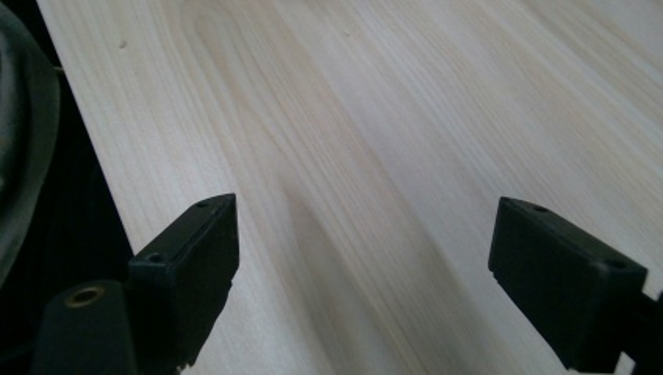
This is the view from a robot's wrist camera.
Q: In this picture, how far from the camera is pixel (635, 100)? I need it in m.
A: 0.141 metres
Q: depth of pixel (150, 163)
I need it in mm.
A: 153 millimetres
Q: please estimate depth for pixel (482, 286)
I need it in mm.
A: 127 millimetres
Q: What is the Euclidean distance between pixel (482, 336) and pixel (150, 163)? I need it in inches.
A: 6.1 inches
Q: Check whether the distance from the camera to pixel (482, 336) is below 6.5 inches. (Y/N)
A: Y
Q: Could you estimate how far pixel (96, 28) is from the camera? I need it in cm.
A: 17.8 centimetres
